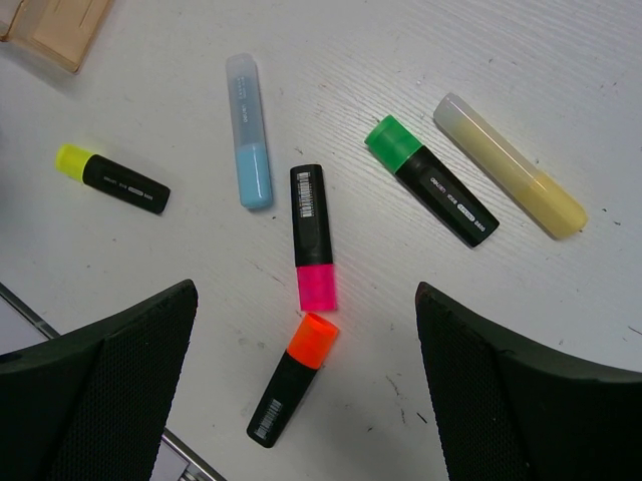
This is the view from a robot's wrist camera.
Can you see the pink highlighter? Reply YES or NO.
Answer: YES
Locate a pale yellow marker with one point. (Use "missing" if it's out of view.)
Answer: (x=510, y=165)
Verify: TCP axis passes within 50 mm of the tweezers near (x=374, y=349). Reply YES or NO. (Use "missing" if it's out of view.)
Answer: missing
Where in the image do you see a light-blue marker, and how far from the camera (in mm)? (Use "missing" if it's out of view.)
Answer: (x=249, y=131), 293 mm
